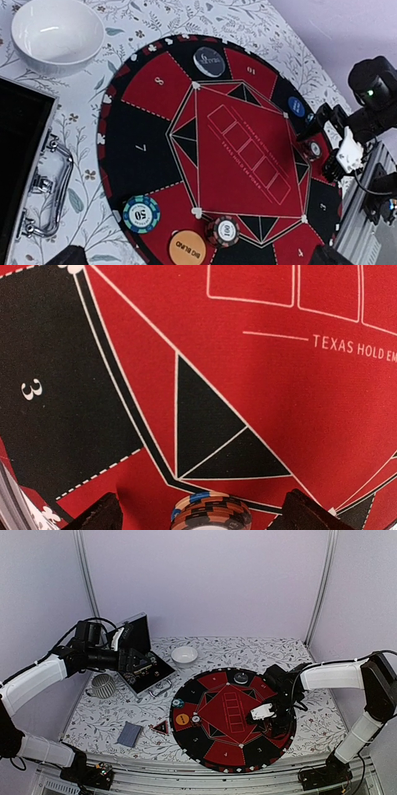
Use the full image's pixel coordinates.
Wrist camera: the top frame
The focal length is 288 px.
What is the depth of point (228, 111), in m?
0.47
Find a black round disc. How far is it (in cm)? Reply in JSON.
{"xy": [209, 62], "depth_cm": 50.5}
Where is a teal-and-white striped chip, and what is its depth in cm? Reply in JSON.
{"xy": [141, 212], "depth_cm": 30.4}
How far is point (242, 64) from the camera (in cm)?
55.3
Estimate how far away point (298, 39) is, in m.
0.76
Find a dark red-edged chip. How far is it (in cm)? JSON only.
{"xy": [222, 231], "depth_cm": 33.6}
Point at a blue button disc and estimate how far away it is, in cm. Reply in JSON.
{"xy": [297, 106], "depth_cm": 58.3}
